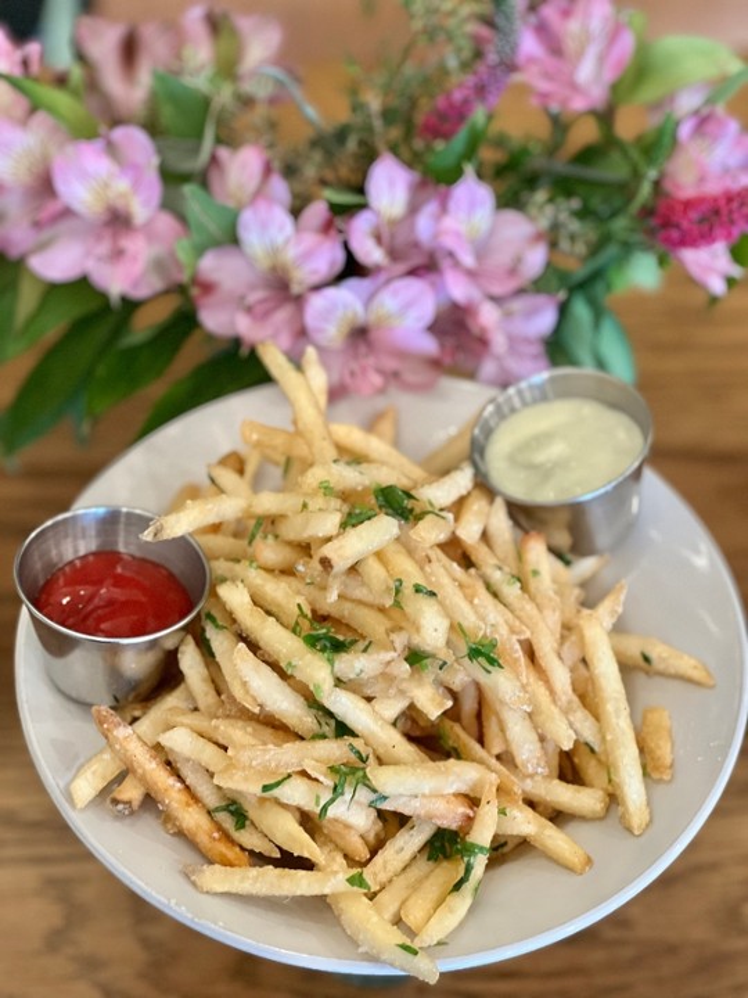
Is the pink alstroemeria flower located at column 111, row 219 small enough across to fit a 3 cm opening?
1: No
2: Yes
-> 1: No
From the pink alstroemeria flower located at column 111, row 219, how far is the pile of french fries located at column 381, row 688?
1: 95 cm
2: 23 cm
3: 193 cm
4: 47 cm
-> 2: 23 cm
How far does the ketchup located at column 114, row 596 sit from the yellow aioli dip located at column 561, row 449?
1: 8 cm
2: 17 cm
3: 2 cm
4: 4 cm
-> 2: 17 cm
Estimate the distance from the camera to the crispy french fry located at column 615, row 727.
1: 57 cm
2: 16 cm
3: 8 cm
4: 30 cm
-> 1: 57 cm
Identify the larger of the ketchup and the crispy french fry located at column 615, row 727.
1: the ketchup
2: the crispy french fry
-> 2: the crispy french fry
